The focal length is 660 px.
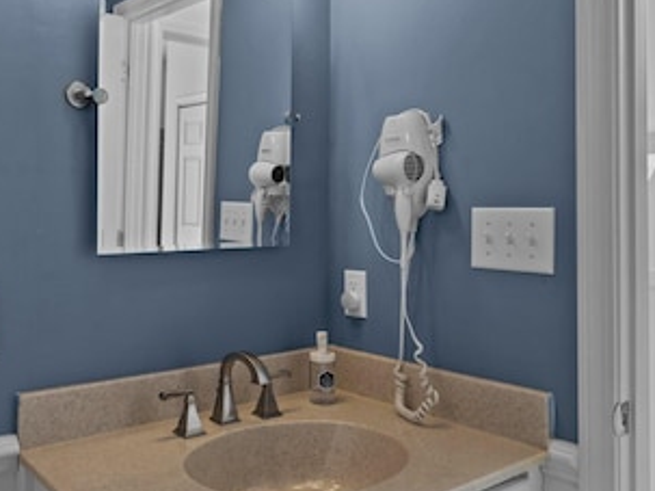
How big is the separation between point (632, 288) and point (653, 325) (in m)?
1.03

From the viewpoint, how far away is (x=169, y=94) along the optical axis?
1.36 m

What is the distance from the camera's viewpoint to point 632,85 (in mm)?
1267

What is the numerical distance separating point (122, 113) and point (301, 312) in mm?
693

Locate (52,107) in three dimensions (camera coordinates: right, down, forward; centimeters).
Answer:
(-53, -27, 119)

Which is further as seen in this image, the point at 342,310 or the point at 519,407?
the point at 342,310

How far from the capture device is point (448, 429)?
4.61ft

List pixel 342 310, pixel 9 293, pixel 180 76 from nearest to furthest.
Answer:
pixel 9 293
pixel 180 76
pixel 342 310

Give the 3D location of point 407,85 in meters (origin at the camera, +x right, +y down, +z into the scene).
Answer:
(0.17, -0.37, 1.54)

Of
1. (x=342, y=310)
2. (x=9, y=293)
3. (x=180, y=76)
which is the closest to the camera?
(x=9, y=293)

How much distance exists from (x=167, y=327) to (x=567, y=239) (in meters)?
0.81

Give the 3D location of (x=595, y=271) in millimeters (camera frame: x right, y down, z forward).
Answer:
(462, 41, 1257)

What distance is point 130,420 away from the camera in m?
1.31

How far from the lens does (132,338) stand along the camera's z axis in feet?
4.39

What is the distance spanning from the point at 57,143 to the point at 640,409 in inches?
46.8

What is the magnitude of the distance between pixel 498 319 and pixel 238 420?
1.87 feet

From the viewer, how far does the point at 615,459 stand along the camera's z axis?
1.26 meters

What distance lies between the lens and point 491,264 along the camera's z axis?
1398 mm

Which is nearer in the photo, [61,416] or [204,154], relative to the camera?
[61,416]

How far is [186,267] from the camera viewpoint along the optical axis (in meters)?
1.44

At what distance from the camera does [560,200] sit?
1.31 metres

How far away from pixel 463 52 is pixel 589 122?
1.04 ft
